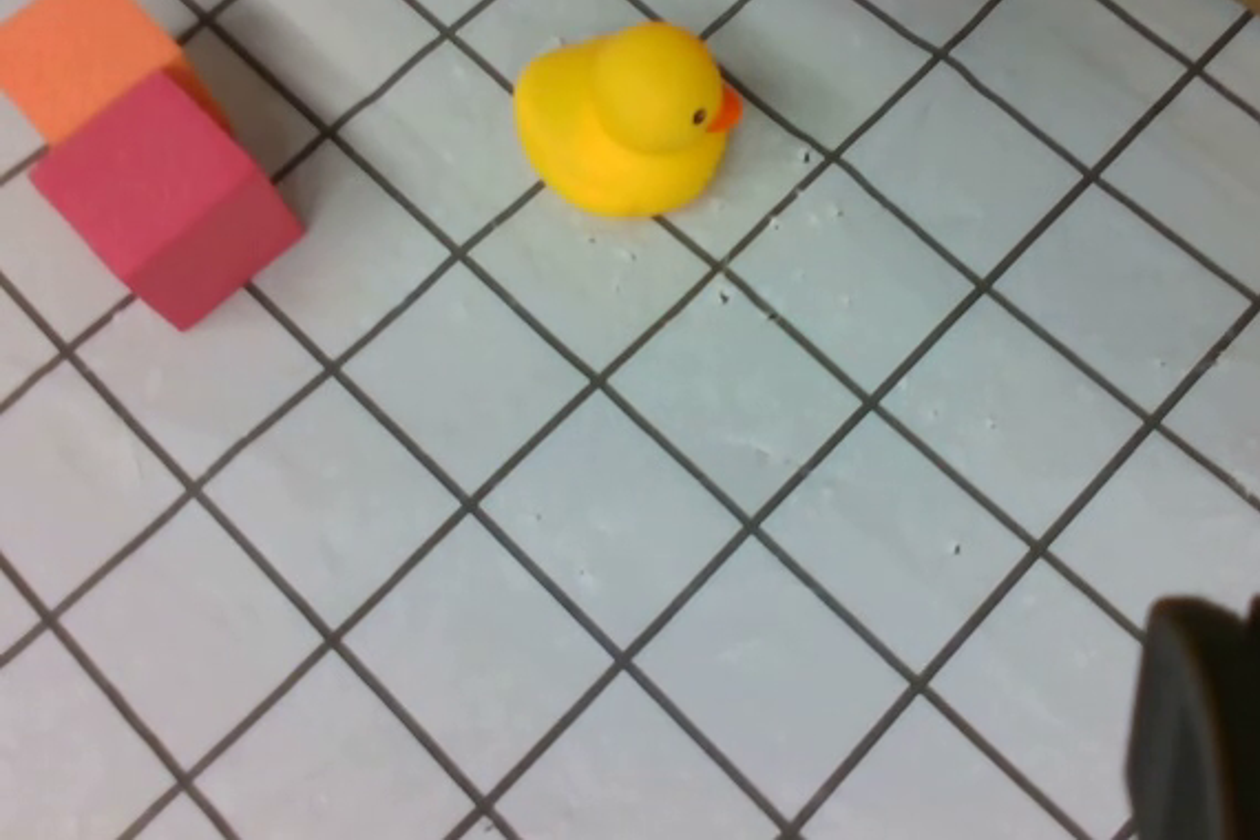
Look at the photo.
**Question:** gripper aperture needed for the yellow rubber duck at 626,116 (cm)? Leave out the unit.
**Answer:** 5.1

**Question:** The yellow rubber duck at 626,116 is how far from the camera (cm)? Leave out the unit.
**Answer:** 29.2

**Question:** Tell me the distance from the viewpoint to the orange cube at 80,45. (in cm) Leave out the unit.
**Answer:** 30.2

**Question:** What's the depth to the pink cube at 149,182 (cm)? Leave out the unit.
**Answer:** 28.9

